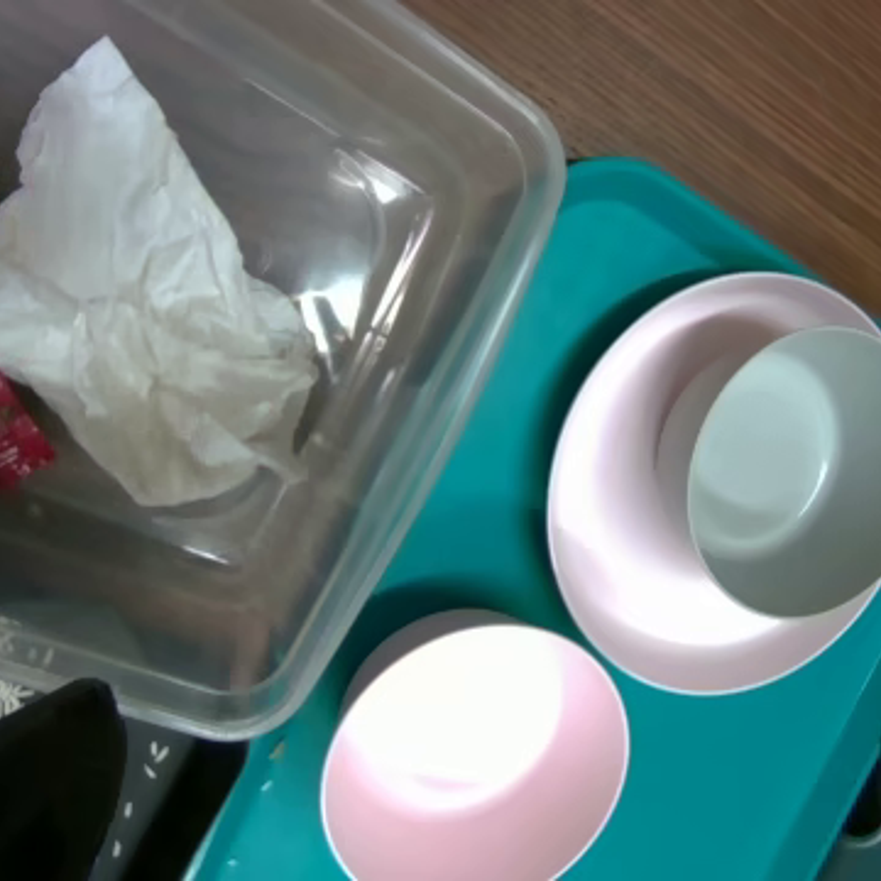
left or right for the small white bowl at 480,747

Left

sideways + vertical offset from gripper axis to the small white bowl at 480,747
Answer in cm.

Left 1 centimetre, down 19 centimetres

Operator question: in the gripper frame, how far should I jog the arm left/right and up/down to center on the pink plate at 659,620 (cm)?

Right 7 centimetres, then down 16 centimetres

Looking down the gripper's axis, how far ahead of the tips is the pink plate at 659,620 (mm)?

216 millimetres

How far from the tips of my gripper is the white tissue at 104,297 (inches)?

8 inches

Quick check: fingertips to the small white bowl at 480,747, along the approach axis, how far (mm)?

177 millimetres

